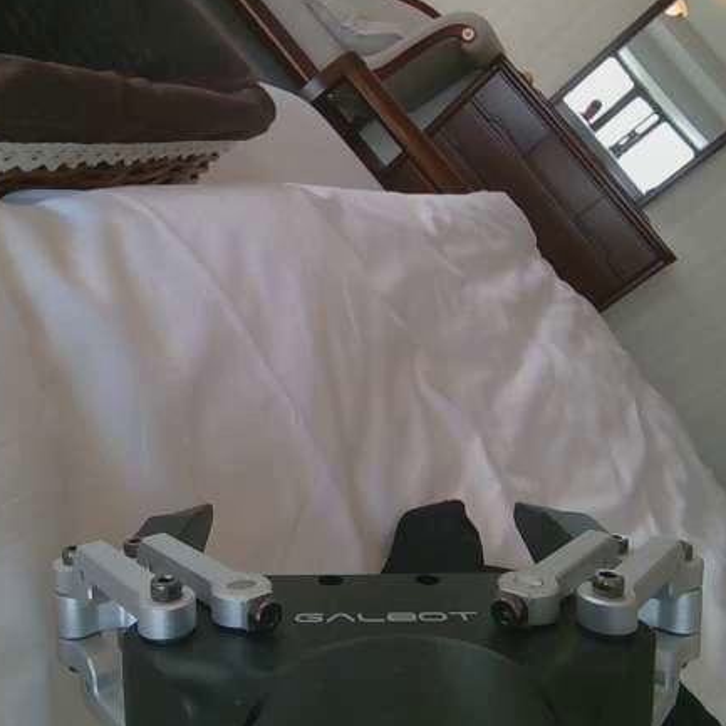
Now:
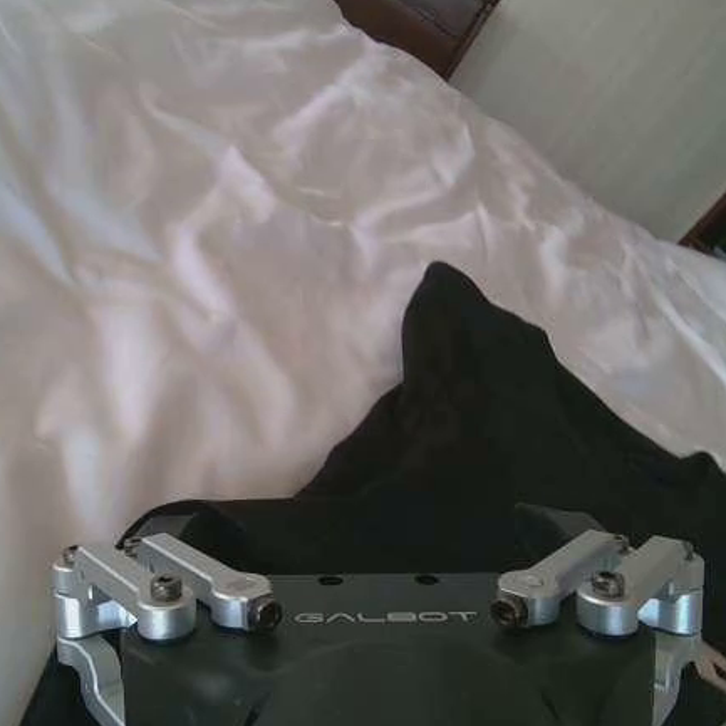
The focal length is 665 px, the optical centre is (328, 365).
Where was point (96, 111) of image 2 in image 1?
[394, 396]
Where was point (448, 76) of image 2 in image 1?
[603, 309]
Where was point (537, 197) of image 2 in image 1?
[689, 499]
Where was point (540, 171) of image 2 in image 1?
[688, 461]
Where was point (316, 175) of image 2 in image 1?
[524, 461]
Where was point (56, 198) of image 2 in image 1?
[362, 501]
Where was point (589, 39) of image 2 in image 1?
out of view
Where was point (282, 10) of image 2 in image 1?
[501, 248]
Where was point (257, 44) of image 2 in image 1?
[486, 292]
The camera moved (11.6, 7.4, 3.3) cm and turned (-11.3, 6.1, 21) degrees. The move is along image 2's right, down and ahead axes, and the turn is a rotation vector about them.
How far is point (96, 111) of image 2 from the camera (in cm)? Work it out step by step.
Same point in image 1: (394, 396)
Lens distortion: small
With the camera's turn undone = (394, 396) rotated by (11.3, -6.1, -21) degrees = (307, 254)
Shift in x = 307 - 96 = 211 px
Pixels from centre = 307 - 328 = -21 px
Depth = (focal length * move right - pixels from centre * move ahead) / shift = (665 * 11.6 - (-21) * 3.3) / 211 = (7714 - (-69.3)) / 211 = 7783.3 / 211 = 36.9 cm
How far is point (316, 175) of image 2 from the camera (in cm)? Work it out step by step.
Same point in image 1: (524, 461)
Lens distortion: small
With the camera's turn undone = (524, 461) rotated by (11.3, -6.1, -21) degrees = (448, 269)
Shift in x = 448 - 316 = 132 px
Pixels from centre = 448 - 328 = 120 px
Depth = (focal length * move right - pixels from centre * move ahead) / shift = (665 * 11.6 - 120 * 3.3) / 132 = (7714 - 396) / 132 = 7318 / 132 = 55.4 cm
